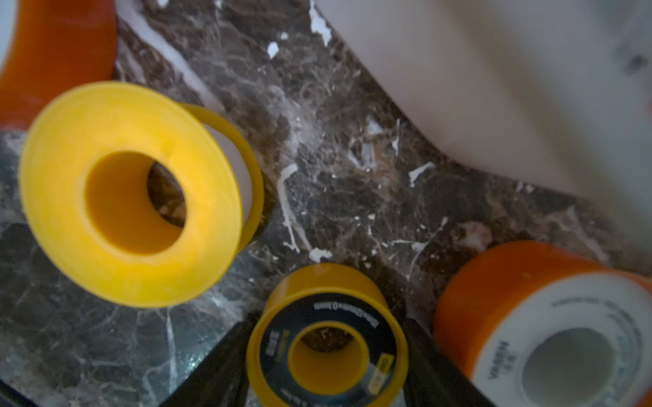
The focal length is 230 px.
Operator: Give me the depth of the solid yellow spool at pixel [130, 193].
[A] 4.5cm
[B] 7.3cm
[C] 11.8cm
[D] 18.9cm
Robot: B
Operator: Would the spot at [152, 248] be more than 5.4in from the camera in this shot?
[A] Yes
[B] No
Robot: B
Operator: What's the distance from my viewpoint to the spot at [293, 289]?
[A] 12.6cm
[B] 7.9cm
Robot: B
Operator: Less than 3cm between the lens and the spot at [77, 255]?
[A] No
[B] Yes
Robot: A
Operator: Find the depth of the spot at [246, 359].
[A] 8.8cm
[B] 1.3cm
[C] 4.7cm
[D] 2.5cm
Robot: A
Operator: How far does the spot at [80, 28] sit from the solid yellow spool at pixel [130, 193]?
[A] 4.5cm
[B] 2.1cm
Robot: A
